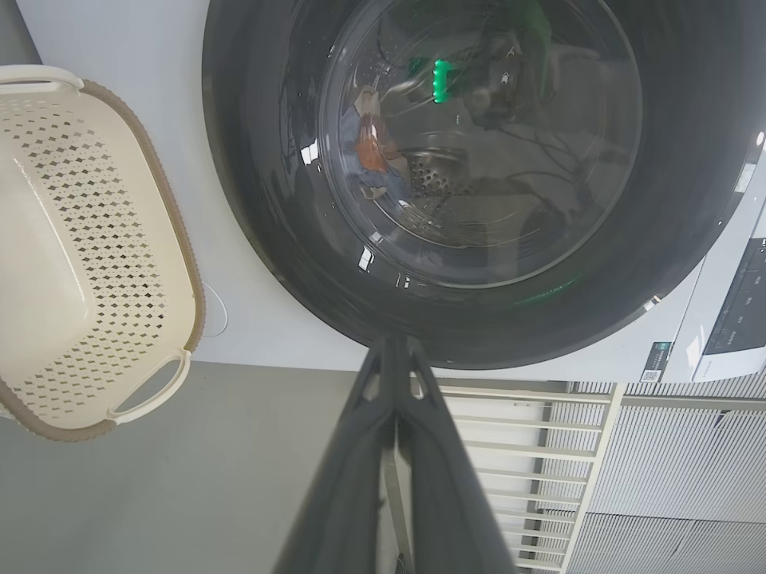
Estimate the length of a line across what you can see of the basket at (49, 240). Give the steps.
Actual span ≈ 29.6 cm
Endpoints: (49, 67), (49, 438)
Span in the image = 438 − 67 = 371 px
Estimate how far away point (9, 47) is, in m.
0.373
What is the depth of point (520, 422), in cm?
60.8
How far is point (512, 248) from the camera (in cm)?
41.4
